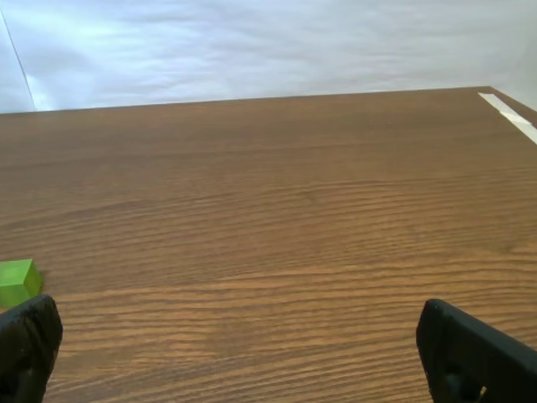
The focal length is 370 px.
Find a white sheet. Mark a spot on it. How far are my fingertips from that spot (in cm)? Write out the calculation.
Where the fingertips would meet: pixel (237, 318), depth ≈ 9.9 cm
White sheet: pixel (112, 54), depth ≈ 54.5 cm
Forward = object depth - fingertip depth = 54.5 - 9.9 = 44.6 cm
Right of the fingertips ≈ -18.6 cm
Down from the fingertips ≈ -25.6 cm
Distance = √(forward² + right² + down²) = √(44.6² + (-18.6)² + (-25.6)²) = 54.7 cm
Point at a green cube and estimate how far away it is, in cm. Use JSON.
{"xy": [16, 283], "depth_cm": 28.5}
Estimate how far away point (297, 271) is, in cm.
31.9
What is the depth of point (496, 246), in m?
0.34
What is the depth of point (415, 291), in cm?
30.2
